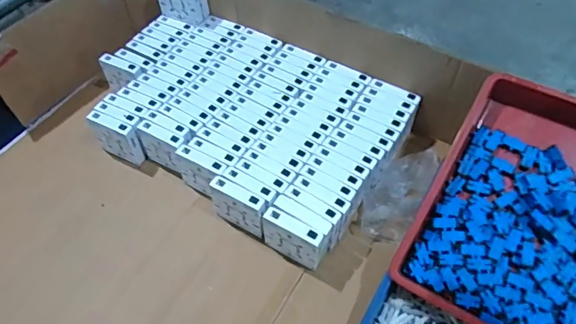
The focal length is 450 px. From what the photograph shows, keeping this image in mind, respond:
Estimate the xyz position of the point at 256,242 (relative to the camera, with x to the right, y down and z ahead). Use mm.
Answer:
(-51, 125, 692)

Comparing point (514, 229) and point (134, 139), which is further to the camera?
point (134, 139)

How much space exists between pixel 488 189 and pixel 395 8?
179.1 centimetres

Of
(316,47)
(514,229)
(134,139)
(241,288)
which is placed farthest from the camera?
(316,47)

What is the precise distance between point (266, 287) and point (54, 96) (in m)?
0.630

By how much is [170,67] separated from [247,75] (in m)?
0.143

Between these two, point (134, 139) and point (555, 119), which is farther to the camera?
point (134, 139)

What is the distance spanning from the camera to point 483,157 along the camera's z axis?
61.5 centimetres

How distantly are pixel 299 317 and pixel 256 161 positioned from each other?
229 mm

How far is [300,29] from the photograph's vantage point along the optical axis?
2.618 feet

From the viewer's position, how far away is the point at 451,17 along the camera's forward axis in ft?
6.969

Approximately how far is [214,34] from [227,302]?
492 millimetres

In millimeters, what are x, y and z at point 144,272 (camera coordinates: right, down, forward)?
(-225, 173, 683)

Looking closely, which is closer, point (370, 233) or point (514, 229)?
point (514, 229)

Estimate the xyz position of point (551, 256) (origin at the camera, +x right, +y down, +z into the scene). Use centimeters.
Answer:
(31.5, 11.4, 56.1)

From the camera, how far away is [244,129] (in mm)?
701

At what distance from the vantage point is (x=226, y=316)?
2.058 ft

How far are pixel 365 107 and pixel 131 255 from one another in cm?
44.0

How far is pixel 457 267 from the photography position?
579mm

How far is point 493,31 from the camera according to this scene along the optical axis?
2020 mm

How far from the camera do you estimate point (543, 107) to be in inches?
23.42

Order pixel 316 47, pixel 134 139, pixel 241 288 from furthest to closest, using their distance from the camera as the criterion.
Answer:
pixel 316 47 → pixel 134 139 → pixel 241 288

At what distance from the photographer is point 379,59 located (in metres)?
0.753
